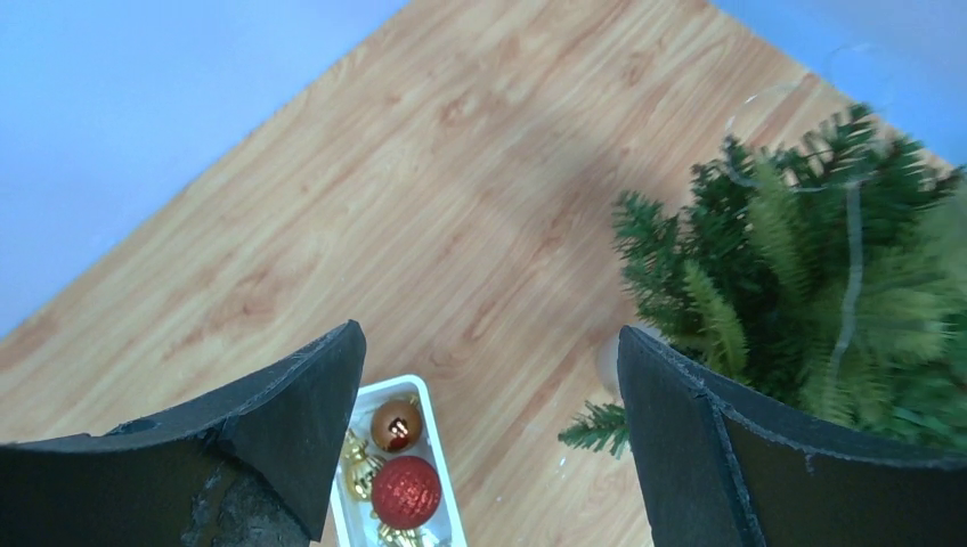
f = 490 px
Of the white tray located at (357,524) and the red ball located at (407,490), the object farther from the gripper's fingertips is the white tray.
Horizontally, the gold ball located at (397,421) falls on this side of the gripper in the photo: left
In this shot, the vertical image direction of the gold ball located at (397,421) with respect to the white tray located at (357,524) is up.
